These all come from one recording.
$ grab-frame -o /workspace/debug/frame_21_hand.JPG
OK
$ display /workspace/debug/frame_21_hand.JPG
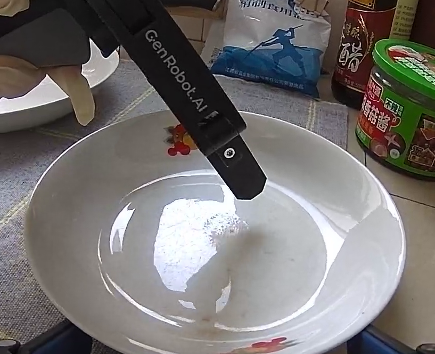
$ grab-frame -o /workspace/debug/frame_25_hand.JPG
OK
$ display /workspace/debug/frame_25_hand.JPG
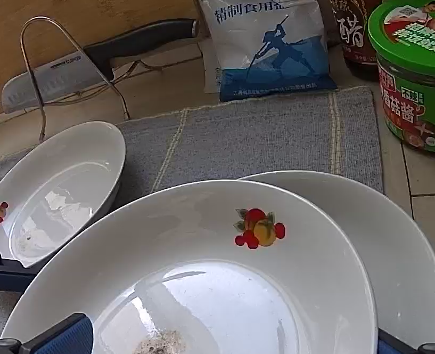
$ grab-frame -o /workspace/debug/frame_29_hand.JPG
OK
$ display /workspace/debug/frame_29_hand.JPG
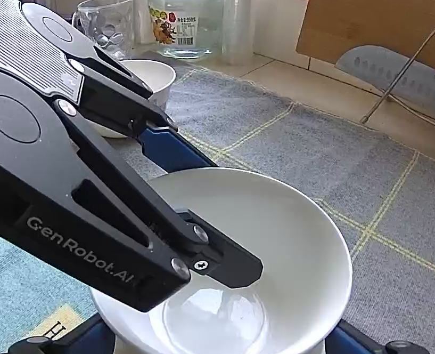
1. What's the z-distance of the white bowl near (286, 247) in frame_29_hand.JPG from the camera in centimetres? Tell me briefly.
Measured from the camera, the white bowl near (286, 247) in frame_29_hand.JPG is 17.5 centimetres away.
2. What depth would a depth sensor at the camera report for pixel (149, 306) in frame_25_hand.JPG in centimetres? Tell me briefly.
The depth of pixel (149, 306) in frame_25_hand.JPG is 17.5 centimetres.
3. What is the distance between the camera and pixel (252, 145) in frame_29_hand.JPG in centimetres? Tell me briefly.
From the lens, pixel (252, 145) in frame_29_hand.JPG is about 39.6 centimetres away.
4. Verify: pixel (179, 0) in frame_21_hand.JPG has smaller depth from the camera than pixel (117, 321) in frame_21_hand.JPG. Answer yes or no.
no
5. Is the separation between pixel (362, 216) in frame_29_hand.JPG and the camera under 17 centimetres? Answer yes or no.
no
